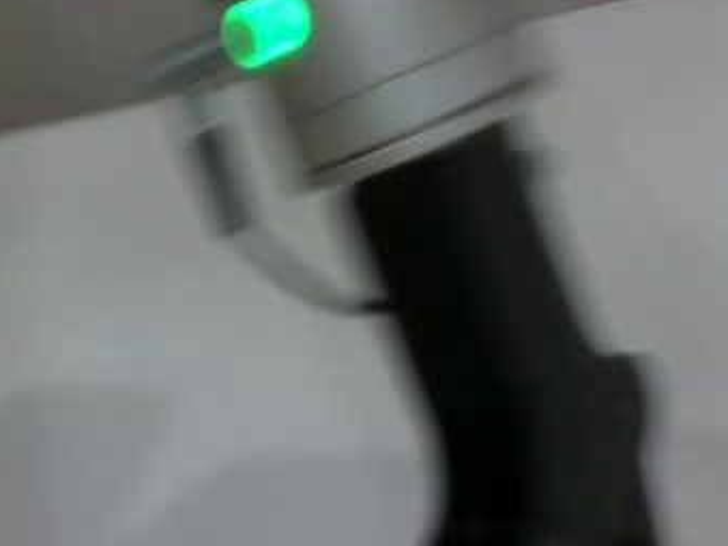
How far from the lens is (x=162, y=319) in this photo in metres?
0.567

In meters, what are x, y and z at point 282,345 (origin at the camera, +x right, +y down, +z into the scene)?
(-0.034, 0.030, 0.544)

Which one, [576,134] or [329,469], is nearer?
[329,469]

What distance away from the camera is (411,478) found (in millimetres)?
472

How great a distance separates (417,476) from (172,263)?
185mm

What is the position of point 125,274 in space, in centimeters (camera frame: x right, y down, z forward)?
(-11.0, 0.1, 59.7)

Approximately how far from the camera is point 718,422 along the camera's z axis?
48.2 cm

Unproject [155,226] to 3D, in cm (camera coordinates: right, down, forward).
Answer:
(-10.1, -2.2, 62.8)

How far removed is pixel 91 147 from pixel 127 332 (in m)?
0.169

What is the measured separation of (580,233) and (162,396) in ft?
0.663

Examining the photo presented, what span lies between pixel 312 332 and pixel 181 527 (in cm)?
11.5

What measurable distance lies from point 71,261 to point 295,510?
206mm

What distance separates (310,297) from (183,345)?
59 millimetres

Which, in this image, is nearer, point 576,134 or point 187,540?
point 187,540

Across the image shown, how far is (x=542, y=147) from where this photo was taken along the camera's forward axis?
654 mm

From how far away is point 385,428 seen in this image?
0.495 metres

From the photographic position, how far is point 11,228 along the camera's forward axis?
0.640m

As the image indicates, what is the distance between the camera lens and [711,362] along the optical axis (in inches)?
20.07

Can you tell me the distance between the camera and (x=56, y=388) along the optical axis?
537mm

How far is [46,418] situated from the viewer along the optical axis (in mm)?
521
